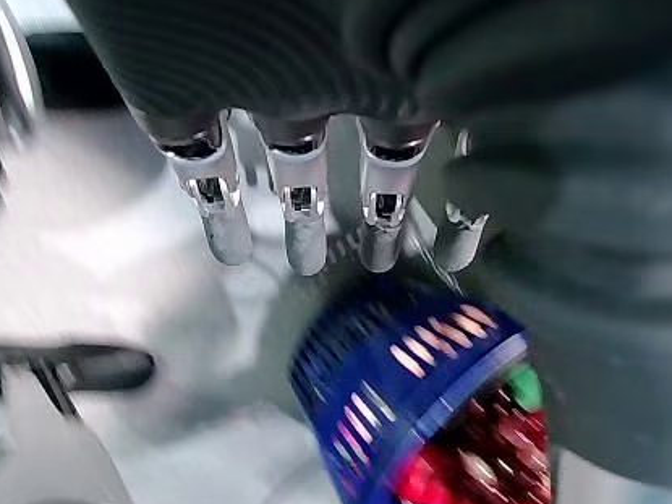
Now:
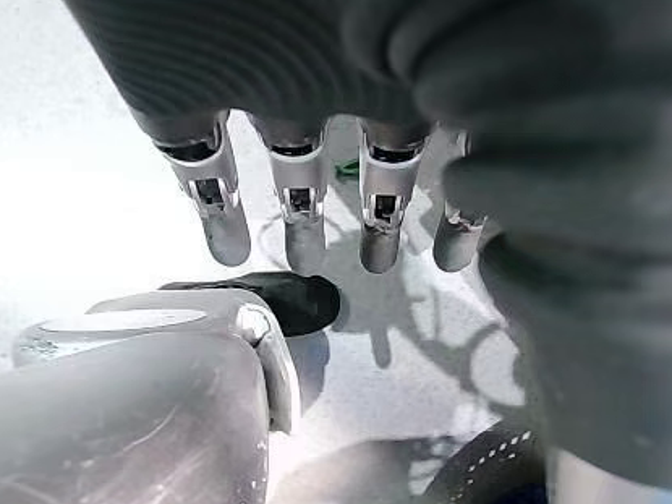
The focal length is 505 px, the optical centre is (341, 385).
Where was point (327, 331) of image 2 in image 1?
hidden
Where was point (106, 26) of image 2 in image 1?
on the gripper
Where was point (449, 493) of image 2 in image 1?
[304, 291]
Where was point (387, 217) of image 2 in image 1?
on the gripper
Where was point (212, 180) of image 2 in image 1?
on the gripper
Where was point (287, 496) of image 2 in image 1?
[137, 305]
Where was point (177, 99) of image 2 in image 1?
on the gripper
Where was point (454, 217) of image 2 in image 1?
on the gripper
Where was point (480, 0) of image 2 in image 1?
on the gripper
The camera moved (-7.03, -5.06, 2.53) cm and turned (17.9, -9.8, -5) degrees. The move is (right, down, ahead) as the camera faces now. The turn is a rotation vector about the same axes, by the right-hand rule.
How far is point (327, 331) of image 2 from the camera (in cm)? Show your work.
Same point in image 1: hidden, so can't triangulate
Depth by eye ≈ 58.3 cm
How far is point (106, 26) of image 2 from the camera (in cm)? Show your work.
Same point in image 1: it moves with the camera, so can't triangulate
Depth by eye ≈ 6.4 cm
